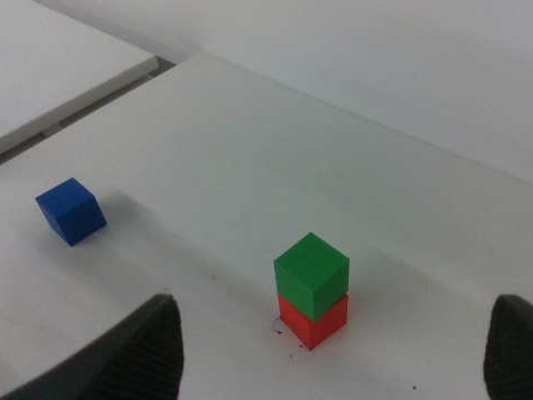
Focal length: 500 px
Prompt: How far should the end effector advance along its axis to be level with the green cube near (311, 273) in mm? Roughly is fine.
Response: 292 mm forward.

Prompt: In this image, is the red cube near (314, 318) less than 500 mm from the tips of the fingers? True or false?
Response: true

